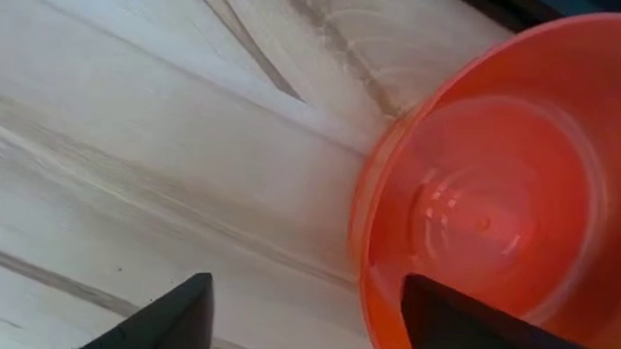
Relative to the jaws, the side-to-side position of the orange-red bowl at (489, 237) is 6.5 centimeters right.
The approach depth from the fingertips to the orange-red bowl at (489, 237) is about 3.5 centimeters.
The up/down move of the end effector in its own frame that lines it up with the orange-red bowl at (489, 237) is 0.2 centimeters up.
